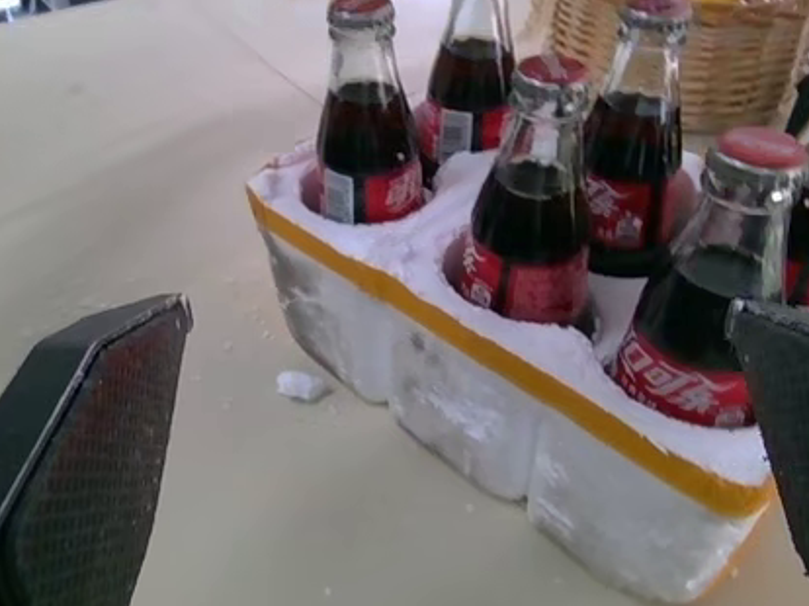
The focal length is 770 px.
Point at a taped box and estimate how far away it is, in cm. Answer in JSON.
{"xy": [651, 497], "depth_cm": 25.3}
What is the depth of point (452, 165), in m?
0.375
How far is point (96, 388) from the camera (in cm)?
7.3
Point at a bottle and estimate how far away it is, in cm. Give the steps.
Location: (677, 364)
Edges: (675, 417), (747, 129)
Span in pixels = √((747 − 675)² + (417 − 129)²) = 297 px
True span ≈ 9.3 cm
Depth = focal length × true span ÷ span in pixels = 770 × 9.3 ÷ 297 = 24.1 cm
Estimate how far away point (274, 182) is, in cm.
35.7
